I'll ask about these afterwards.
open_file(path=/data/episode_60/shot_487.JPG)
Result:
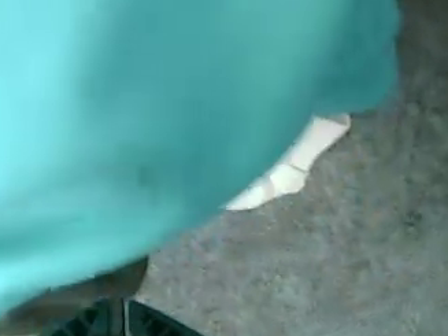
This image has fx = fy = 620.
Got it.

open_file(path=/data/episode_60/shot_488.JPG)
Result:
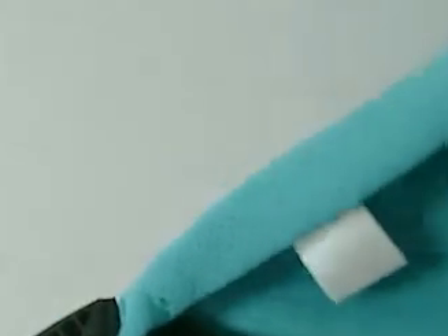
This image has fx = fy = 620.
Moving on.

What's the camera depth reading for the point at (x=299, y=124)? Approximately 41.8 centimeters
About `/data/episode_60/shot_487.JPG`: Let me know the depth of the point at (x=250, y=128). Approximately 13.6 centimeters
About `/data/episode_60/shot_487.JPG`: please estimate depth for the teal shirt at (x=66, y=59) Approximately 12.0 centimeters
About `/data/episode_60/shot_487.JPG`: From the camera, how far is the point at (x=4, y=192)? Approximately 12.6 centimeters
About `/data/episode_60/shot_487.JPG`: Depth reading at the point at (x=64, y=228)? Approximately 13.7 centimeters
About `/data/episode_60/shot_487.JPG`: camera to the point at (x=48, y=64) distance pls Approximately 11.9 centimeters
